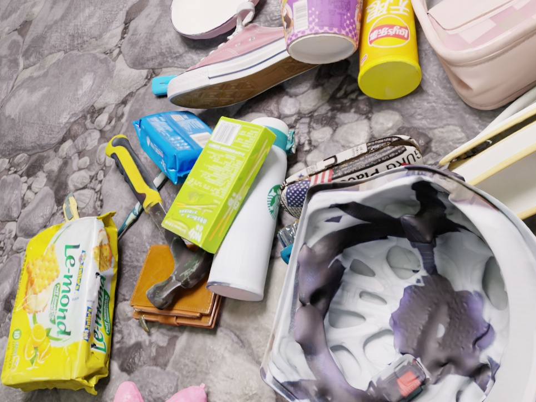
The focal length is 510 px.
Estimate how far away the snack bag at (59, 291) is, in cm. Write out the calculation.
Edges: (70, 219), (55, 388)
True size across the line of sight ~ 23.6 cm
Size in the image = sqrt((70 - 55)**2 + (388 - 219)**2) = 170 px
Distance = focal length * true size / size in the image = 510 * 23.6 / 170 = 70.8 cm
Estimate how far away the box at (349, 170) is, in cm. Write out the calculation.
Edges: (280, 201), (415, 142)
True size across the line of sight ~ 16.5 cm
Size in the image = sqrt((415 - 280)**2 + (201 - 142)**2) = 147 px
Distance = focal length * true size / size in the image = 510 * 16.5 / 147 = 57.2 cm
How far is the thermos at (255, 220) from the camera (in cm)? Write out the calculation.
Edges: (276, 118), (231, 298)
True size across the line of sight ~ 22.6 cm
Size in the image = sqrt((276 - 231)**2 + (298 - 118)**2) = 186 px
Distance = focal length * true size / size in the image = 510 * 22.6 / 186 = 62.0 cm
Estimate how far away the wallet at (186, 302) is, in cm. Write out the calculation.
Edges: (130, 300), (221, 299)
True size across the line of sight ~ 11.6 cm
Size in the image = sqrt((221 - 130)**2 + (300 - 299)**2) = 91 px
Distance = focal length * true size / size in the image = 510 * 11.6 / 91 = 65.0 cm
